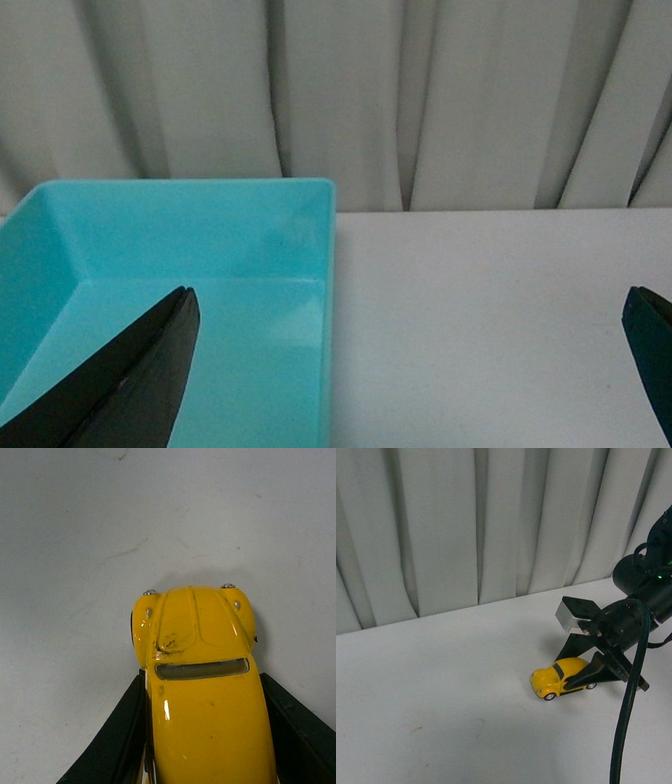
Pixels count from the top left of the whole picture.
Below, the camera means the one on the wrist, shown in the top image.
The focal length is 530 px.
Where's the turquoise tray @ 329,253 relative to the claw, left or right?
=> left
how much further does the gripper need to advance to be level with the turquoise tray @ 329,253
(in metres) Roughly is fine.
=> approximately 0.20 metres
